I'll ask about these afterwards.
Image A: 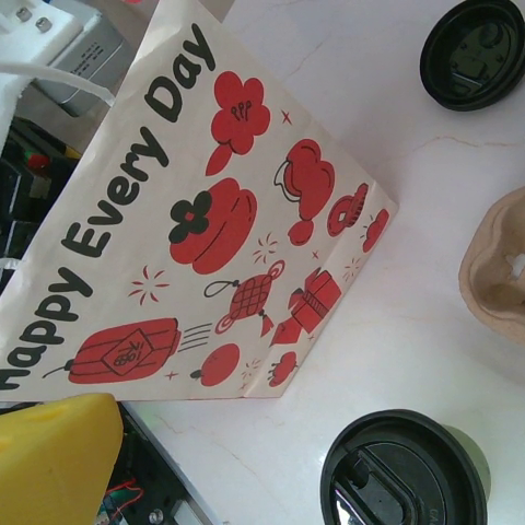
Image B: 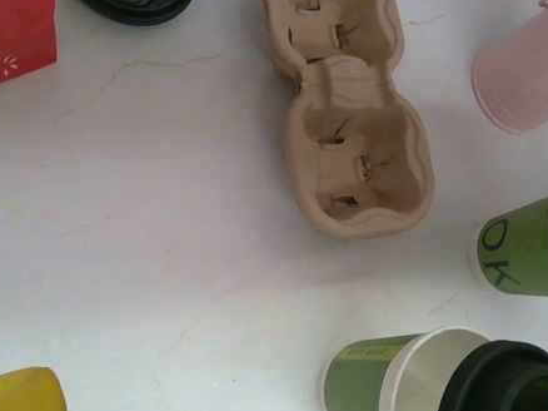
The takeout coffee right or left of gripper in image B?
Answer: right
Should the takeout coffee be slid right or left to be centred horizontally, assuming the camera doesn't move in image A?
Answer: left
